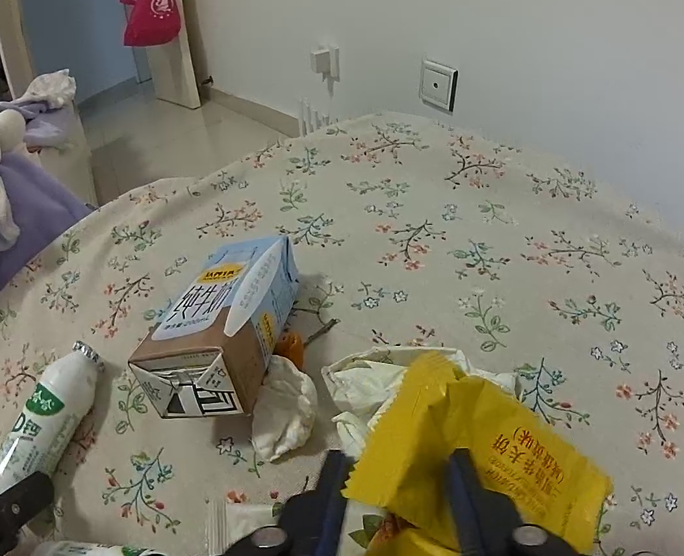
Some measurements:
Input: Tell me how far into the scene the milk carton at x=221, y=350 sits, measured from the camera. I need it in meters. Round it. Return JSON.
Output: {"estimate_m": 0.14}
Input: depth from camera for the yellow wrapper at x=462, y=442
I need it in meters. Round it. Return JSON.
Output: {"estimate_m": 0.11}
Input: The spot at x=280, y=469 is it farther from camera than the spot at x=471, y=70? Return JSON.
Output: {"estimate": false}
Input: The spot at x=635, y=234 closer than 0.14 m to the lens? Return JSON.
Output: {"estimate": false}
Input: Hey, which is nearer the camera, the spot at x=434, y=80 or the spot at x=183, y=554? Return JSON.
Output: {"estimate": "spot at x=183, y=554"}
